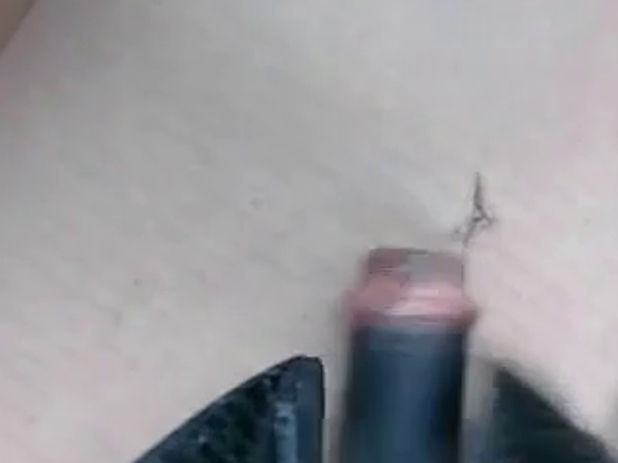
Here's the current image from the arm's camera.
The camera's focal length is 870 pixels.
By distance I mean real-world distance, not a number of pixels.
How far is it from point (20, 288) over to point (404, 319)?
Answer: 6.4 centimeters.
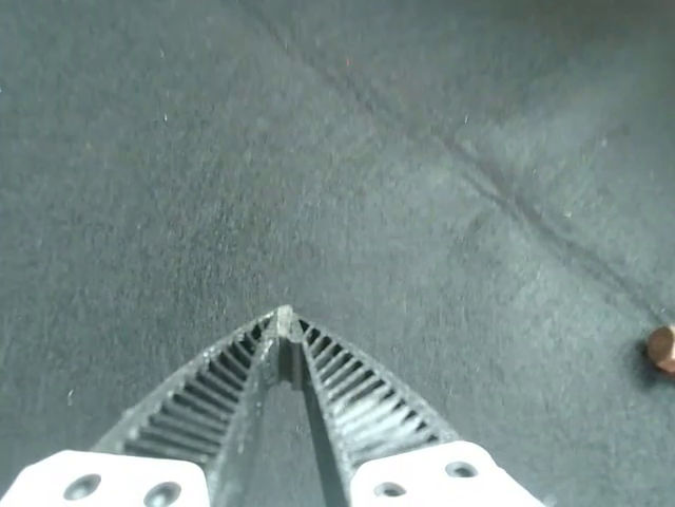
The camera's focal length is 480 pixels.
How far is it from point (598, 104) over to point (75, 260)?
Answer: 22.7 centimeters.
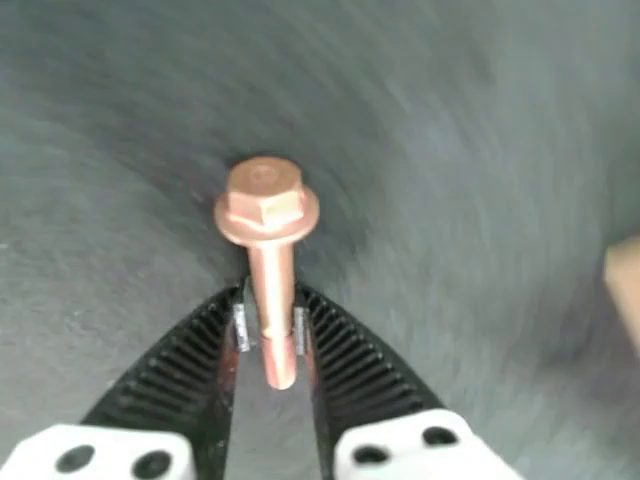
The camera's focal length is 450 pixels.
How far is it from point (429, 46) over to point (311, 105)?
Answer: 2.7 centimeters.
